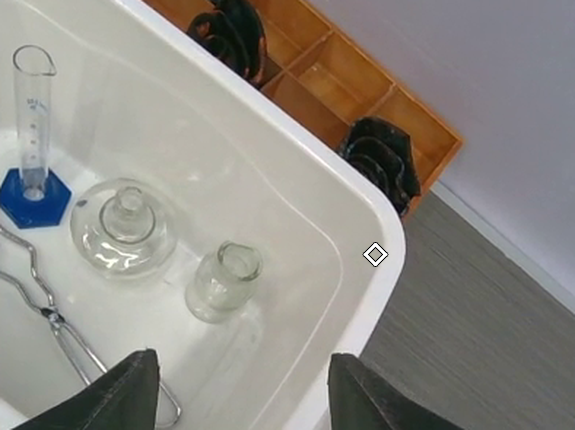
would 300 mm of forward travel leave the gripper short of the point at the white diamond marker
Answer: No
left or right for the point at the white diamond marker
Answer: Right
